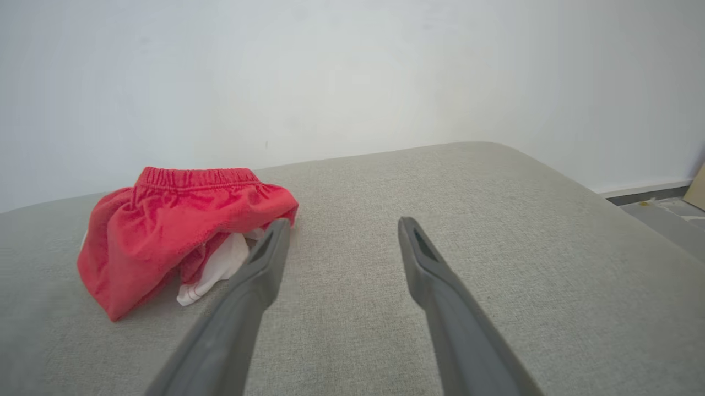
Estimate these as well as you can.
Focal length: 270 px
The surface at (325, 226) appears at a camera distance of 302 mm.
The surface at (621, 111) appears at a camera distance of 648 mm.
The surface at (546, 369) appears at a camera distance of 175 mm.
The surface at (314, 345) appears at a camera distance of 201 mm.
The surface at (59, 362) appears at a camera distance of 202 mm.
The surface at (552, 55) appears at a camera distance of 578 mm.
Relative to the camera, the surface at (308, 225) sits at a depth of 307 mm.
